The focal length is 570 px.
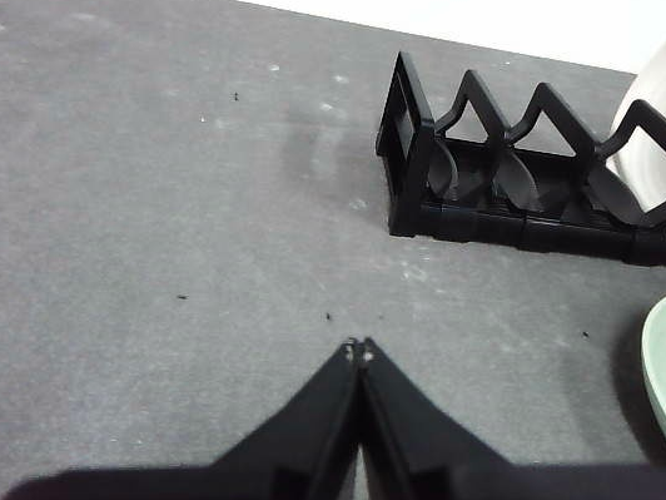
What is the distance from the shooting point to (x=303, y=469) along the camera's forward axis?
7.7 cm

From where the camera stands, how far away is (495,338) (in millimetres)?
299

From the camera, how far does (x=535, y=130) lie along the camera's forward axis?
1.767 ft

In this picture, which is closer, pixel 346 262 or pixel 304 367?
pixel 304 367

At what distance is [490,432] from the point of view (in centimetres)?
25.0

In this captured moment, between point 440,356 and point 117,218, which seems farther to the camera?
point 117,218

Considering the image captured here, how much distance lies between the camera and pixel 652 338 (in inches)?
11.18

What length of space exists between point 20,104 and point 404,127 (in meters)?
0.261

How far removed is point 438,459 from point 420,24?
0.715 metres

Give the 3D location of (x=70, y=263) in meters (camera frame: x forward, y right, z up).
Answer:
(0.287, -0.129, -0.007)

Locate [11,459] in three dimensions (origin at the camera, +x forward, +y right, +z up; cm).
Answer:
(20.7, -11.3, -7.4)

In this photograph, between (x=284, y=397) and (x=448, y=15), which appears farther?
(x=448, y=15)

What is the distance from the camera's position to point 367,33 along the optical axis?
0.675 metres

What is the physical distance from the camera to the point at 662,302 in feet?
1.005

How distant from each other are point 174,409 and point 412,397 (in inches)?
6.32

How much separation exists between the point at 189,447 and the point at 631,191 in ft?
1.176

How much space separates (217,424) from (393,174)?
22.2cm

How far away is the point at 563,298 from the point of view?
33.6 centimetres

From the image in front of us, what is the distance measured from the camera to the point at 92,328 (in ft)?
0.849

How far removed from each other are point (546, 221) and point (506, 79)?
1.093ft

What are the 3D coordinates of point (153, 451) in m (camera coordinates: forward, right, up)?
(0.218, -0.067, -0.076)

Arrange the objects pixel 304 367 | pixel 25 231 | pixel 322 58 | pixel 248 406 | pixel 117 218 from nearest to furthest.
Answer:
pixel 248 406 → pixel 304 367 → pixel 25 231 → pixel 117 218 → pixel 322 58

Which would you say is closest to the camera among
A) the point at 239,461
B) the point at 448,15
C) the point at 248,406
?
the point at 239,461
